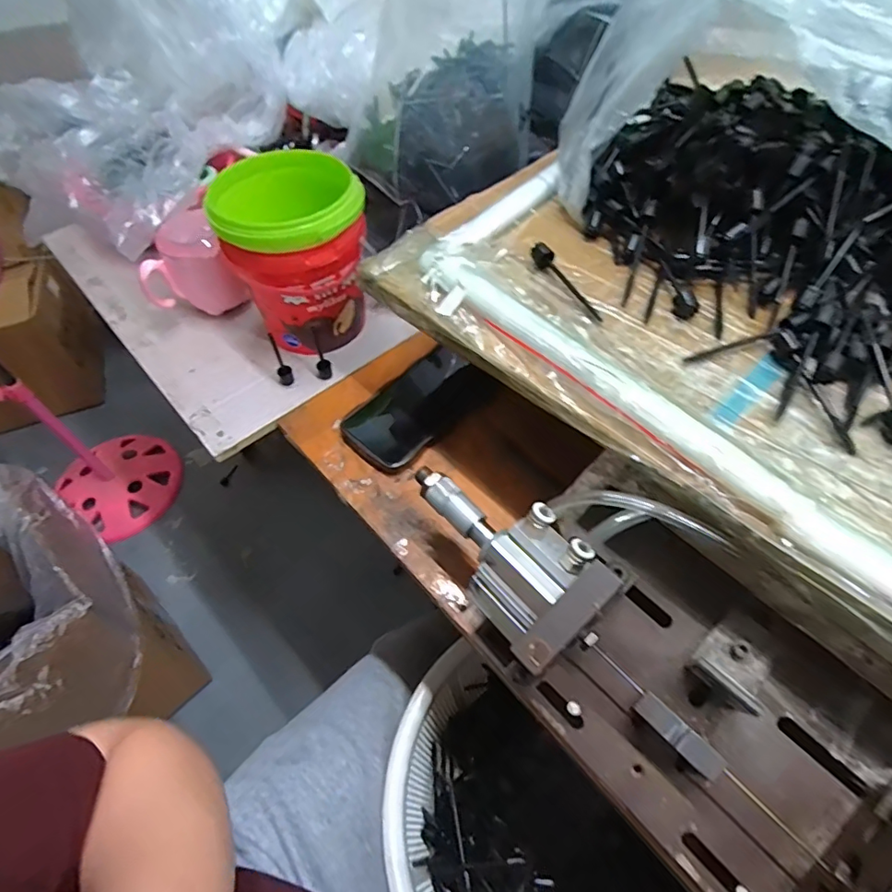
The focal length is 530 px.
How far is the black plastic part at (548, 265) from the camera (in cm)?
38.8
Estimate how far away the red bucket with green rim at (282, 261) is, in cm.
52.9
